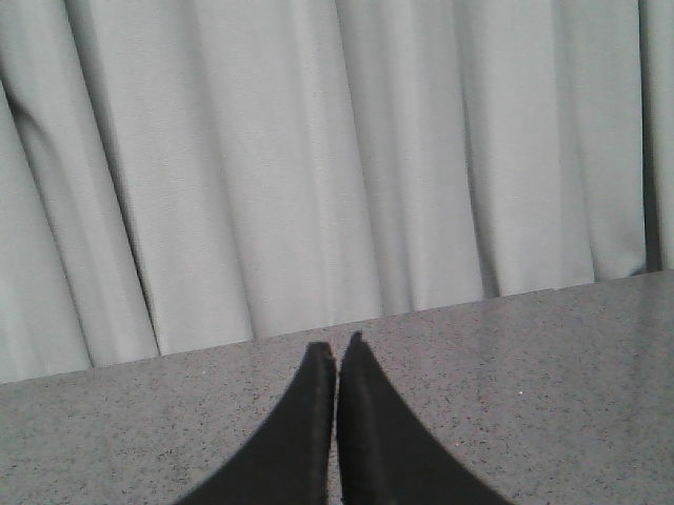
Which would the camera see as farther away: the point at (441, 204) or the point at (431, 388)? point at (441, 204)
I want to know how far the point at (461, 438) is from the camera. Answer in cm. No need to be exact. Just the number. 41
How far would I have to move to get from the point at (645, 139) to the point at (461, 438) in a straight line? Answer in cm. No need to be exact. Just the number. 50
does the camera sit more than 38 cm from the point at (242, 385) yep
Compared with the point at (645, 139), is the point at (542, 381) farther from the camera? nope
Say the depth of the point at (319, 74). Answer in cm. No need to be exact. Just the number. 53
